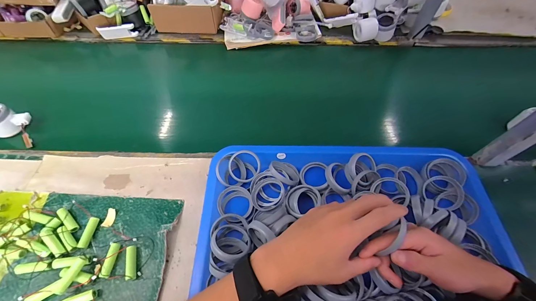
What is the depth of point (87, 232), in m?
0.386
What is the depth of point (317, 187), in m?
0.416
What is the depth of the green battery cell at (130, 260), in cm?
36.5
